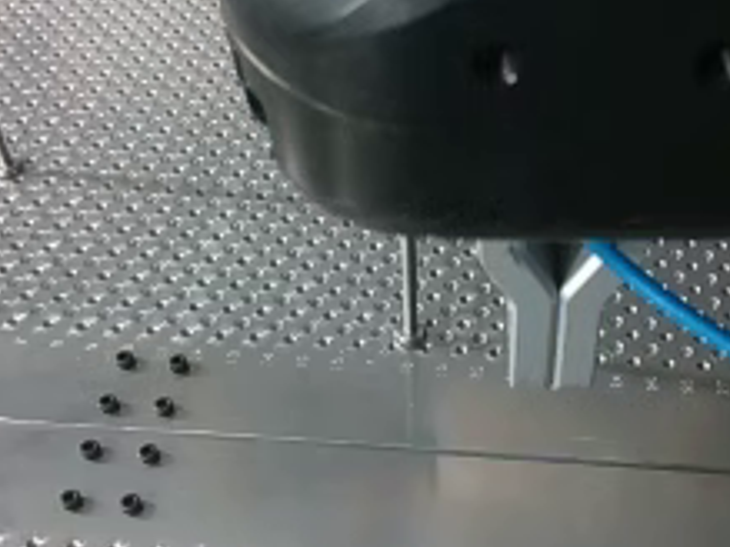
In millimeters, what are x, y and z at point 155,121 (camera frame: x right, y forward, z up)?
(-147, 742, 107)

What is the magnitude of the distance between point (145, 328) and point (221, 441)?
97 mm

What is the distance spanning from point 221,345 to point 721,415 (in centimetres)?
29.0

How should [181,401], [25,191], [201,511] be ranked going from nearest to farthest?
[201,511] < [181,401] < [25,191]

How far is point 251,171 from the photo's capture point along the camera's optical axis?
70.3 centimetres

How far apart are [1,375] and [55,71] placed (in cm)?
28.4

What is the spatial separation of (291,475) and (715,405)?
0.784 feet

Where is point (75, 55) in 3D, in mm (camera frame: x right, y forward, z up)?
(-216, 800, 164)

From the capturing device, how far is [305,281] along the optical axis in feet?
2.075

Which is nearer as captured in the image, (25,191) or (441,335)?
(441,335)

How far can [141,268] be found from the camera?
25.42 inches

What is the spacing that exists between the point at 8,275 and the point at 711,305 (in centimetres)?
43.1

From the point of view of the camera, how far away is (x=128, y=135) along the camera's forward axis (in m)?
0.733

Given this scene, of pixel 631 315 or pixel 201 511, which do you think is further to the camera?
pixel 631 315

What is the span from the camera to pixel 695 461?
1.737 feet

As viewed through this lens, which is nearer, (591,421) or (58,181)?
(591,421)

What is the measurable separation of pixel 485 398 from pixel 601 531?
4.02 inches

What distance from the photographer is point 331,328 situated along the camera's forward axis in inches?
23.90

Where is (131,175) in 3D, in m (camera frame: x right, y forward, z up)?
(-0.155, 0.704, 0.065)

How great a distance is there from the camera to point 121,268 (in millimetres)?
647

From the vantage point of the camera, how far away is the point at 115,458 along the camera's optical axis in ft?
1.809

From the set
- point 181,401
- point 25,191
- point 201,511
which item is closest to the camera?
point 201,511

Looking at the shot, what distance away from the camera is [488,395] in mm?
568
